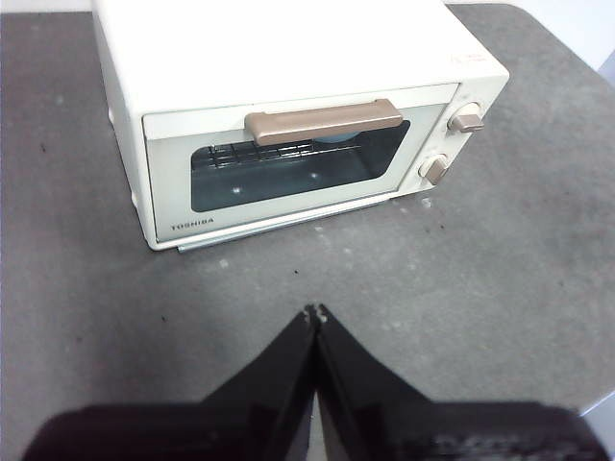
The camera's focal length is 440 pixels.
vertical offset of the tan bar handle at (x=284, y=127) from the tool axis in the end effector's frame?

28 millimeters up

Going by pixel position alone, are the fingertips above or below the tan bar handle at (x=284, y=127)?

below

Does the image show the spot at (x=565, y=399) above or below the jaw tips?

below

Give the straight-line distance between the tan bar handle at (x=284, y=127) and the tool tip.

around 241 millimeters

